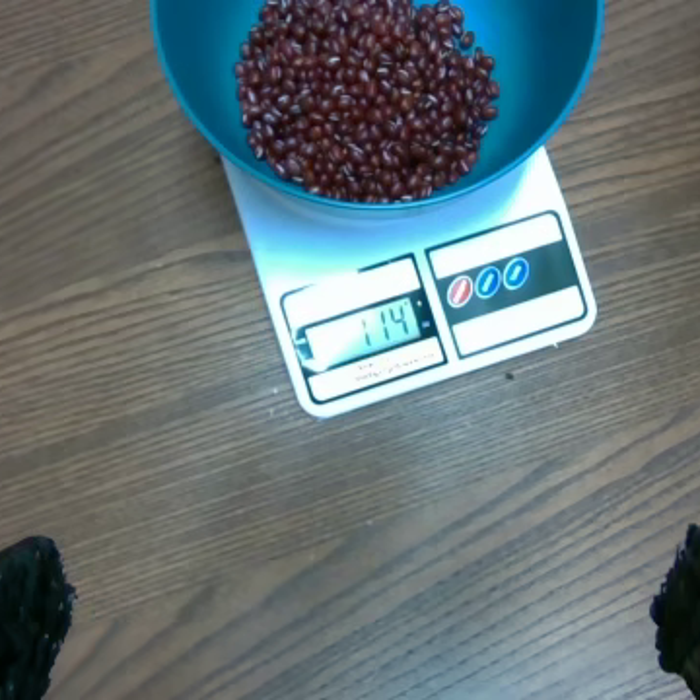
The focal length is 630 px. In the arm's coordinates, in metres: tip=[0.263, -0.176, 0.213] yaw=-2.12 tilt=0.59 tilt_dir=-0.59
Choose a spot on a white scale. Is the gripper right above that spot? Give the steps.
White scale: at (424, 292)
Where the gripper would land: (361, 478)
Error right in the image ≈ 0.030 m
Error up in the image ≈ 0.090 m
Image right, in the arm's axes = (cos(yaw), sin(yaw)) = (cos(-2.12), sin(-2.12)) = (-0.522, -0.853)
Image up, in the arm's axes = (-sin(yaw), cos(yaw)) = (0.853, -0.522)
Move = error right × image right + error up × image up = 0.030 × (-0.522, -0.853) + 0.090 × (0.853, -0.522) = (0.061, -0.073) m
Target = tip + move = (0.263, -0.176) + (0.061, -0.073) = (0.324, -0.249) m
Length of the move = √(0.061² + (-0.073)²) = 0.095 m
Lined up (within 0.02 m)? 0.095 ≥ 0.02, so no
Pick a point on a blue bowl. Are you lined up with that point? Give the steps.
Blue bowl: at (537, 35)
Where the gripper would land: (361, 478)
Error right in the image ≈ 0.073 m
Error up in the image ≈ 0.191 m
Image right, in the arm's axes = (cos(yaw), sin(yaw)) = (cos(-2.12), sin(-2.12)) = (-0.522, -0.853)
Image up, in the arm's axes = (-sin(yaw), cos(yaw)) = (0.853, -0.522)
Move = error right × image right + error up × image up = 0.073 × (-0.522, -0.853) + 0.191 × (0.853, -0.522) = (0.125, -0.162) m
Target = tip + move = (0.263, -0.176) + (0.125, -0.162) = (0.388, -0.338) m
Length of the move = √(0.125² + (-0.162)²) = 0.205 m
Lined up (within 0.02 m)? 0.205 ≥ 0.02, so no
